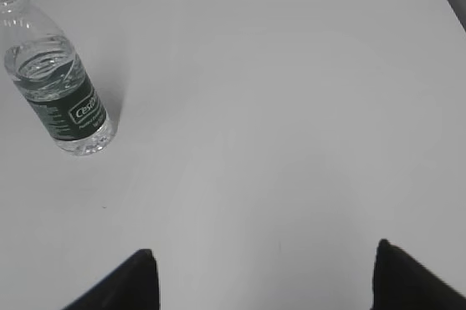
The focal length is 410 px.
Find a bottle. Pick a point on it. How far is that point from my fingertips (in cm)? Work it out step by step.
Where the fingertips would meet: at (265, 271), depth: about 12.1 cm
Bottle: at (58, 91), depth: about 36.4 cm
Forward = object depth - fingertip depth = 36.4 - 12.1 = 24.3 cm
Right of the fingertips: about -18.5 cm
Down from the fingertips: about -10.8 cm
Total distance = sqrt(forward^2 + right^2 + down^2) = sqrt(24.3^2 + (-18.5)^2 + (-10.8)^2) = 32.4 cm
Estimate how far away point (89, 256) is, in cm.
36.7
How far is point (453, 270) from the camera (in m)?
0.349
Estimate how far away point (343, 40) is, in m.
0.533
